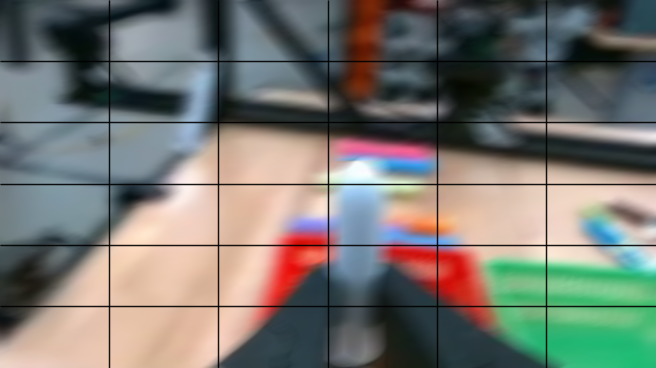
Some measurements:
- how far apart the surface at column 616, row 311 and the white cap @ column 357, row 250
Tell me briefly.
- Estimated: 36.6 cm.
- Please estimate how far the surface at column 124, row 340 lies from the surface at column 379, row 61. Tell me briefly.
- Roughly 228.6 cm.
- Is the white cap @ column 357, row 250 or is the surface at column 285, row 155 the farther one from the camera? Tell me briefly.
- The surface at column 285, row 155, by depth.
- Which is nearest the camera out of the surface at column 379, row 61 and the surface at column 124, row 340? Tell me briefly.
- Should be the surface at column 124, row 340.
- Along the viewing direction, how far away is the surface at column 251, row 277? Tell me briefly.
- Roughly 41.0 cm from the viewpoint.
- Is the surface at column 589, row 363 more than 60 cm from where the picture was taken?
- No
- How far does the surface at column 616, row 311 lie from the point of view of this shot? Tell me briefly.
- Around 37.3 cm.
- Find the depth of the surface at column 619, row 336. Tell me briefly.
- Approximately 37.7 cm.
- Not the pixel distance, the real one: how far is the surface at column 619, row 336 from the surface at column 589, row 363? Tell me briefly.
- Straight line: 4.5 cm.
